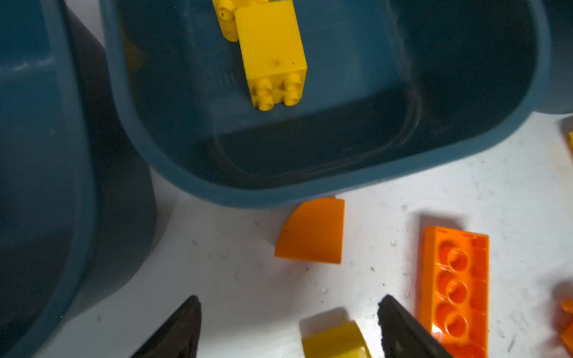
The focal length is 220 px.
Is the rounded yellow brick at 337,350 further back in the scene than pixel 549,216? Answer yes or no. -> No.
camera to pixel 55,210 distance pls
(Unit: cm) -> 13.0 centimetres.
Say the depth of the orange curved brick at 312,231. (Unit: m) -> 0.105 metres.
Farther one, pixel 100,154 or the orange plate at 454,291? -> The orange plate at 454,291.
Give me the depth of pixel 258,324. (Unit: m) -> 0.128 metres.
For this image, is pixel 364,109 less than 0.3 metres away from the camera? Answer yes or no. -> Yes.
